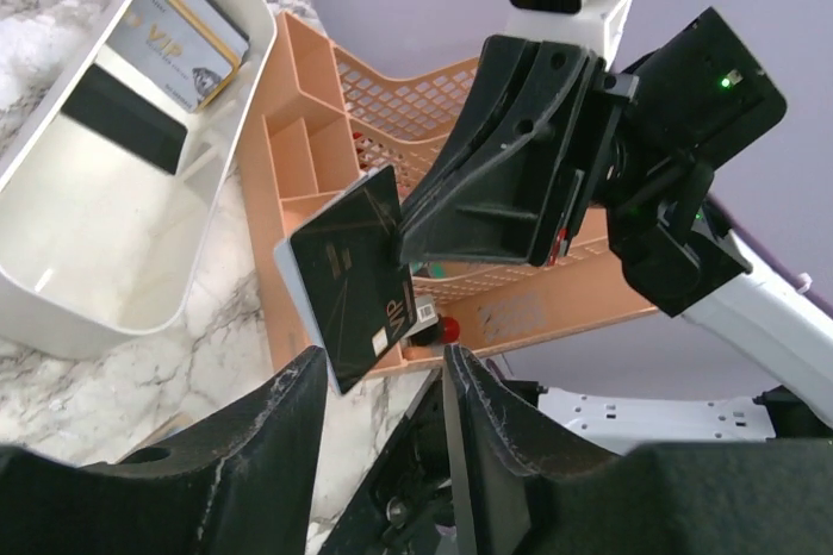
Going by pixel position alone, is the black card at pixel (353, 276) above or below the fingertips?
The black card at pixel (353, 276) appears above the fingertips in the camera image.
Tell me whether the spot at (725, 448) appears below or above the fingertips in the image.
The spot at (725, 448) appears below the fingertips in the image.
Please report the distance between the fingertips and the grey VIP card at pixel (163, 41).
I'd put it at 383 mm.
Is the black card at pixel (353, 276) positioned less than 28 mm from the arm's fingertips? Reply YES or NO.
NO
